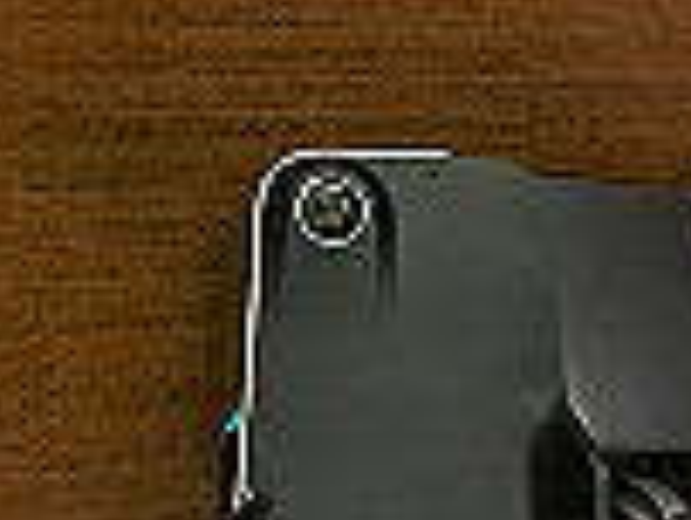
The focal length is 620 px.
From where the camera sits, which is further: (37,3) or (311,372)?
(37,3)

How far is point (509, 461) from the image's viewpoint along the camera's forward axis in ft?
1.385

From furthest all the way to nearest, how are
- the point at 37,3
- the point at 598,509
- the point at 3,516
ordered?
1. the point at 37,3
2. the point at 3,516
3. the point at 598,509

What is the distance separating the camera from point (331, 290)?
0.446 m

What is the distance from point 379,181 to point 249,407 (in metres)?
0.190

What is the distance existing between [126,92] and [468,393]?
560mm

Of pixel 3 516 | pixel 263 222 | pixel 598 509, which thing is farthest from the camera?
pixel 3 516

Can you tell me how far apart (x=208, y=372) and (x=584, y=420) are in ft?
1.364

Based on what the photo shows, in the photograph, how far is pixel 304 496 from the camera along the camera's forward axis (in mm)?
408

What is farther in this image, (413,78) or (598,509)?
(413,78)

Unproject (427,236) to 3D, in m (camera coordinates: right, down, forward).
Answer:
(0.062, -0.018, 0.466)

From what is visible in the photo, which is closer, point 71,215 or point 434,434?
point 434,434

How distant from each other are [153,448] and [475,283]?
0.431m

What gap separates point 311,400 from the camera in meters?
0.425

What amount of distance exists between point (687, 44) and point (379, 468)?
77.2 centimetres

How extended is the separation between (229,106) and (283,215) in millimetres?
366

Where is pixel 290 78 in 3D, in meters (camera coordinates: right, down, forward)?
(-0.068, -0.228, 0.786)

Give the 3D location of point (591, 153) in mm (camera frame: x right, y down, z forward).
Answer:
(315, -136, 780)

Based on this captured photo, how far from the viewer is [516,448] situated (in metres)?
0.425

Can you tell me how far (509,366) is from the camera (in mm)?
444

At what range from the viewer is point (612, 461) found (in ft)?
1.477

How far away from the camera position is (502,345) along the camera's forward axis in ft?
1.468

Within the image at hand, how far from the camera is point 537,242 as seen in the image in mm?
475
